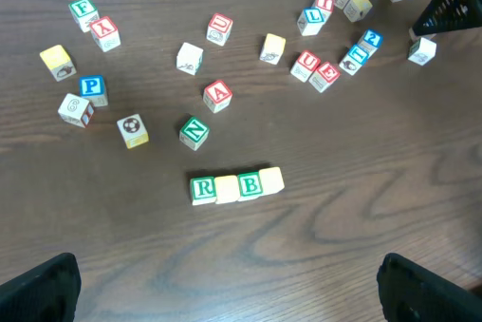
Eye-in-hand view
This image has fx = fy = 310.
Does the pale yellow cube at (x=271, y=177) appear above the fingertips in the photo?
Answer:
yes
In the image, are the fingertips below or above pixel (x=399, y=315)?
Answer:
above
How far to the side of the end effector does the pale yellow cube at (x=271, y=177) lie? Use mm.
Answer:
60 mm to the right
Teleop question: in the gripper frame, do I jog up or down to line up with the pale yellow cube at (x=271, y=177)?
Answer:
down
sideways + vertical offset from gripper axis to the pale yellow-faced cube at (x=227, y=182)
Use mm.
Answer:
1 mm to the right, then 126 mm down
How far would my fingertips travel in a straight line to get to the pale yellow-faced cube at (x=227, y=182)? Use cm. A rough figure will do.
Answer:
30 cm
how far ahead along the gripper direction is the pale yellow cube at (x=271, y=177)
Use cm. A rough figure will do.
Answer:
29 cm
